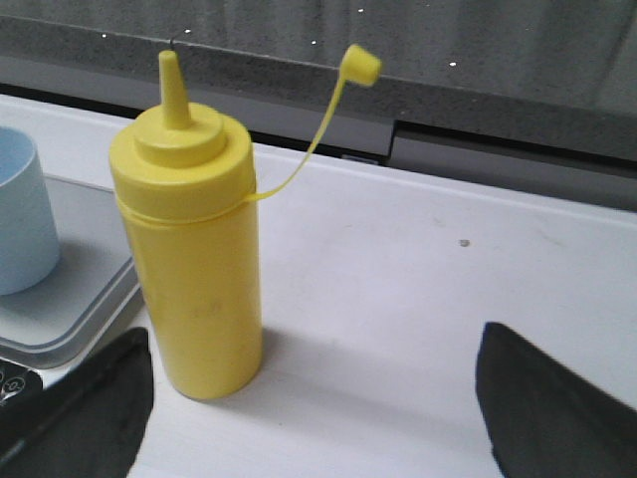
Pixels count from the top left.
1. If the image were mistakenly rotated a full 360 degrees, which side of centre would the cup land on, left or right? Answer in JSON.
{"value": "left"}
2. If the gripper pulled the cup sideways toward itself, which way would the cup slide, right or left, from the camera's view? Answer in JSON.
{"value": "right"}
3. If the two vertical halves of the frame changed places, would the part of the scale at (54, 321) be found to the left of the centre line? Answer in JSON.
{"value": "no"}
